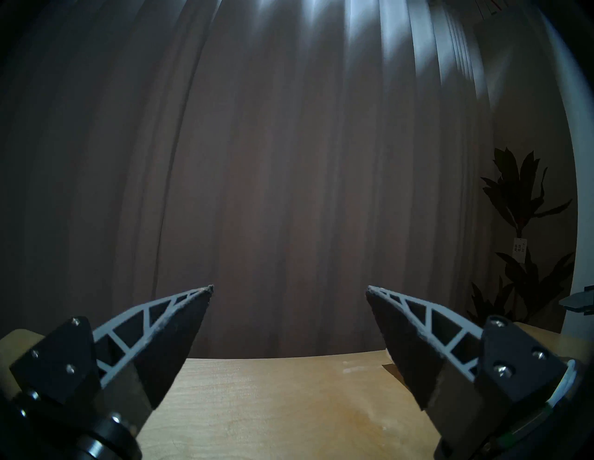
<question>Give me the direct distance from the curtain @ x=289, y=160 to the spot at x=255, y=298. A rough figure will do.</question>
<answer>21 inches</answer>
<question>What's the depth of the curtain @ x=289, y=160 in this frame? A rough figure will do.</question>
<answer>33 inches</answer>
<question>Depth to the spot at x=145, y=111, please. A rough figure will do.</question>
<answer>28 inches</answer>
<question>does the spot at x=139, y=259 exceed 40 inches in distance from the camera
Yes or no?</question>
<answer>no</answer>
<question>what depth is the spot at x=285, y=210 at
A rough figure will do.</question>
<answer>33 inches</answer>
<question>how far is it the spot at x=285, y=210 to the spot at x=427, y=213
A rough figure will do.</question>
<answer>28 inches</answer>
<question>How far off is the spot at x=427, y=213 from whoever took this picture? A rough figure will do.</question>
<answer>41 inches</answer>
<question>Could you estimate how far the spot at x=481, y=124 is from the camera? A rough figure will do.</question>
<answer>51 inches</answer>
